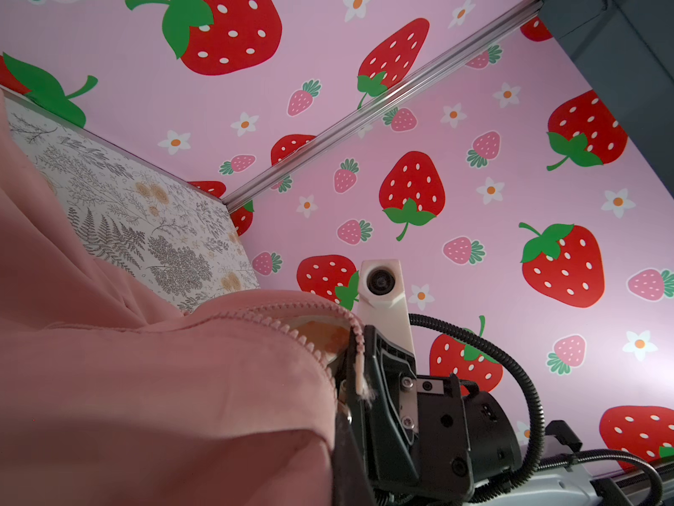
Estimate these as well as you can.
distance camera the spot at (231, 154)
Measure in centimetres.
68.3 centimetres.
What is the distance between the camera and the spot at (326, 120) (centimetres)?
74.7 centimetres.
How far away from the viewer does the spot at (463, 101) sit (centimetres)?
74.6 centimetres.
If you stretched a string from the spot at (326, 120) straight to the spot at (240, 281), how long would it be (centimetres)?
44.0 centimetres.
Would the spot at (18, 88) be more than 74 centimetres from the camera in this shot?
No.
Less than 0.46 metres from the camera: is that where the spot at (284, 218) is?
No.
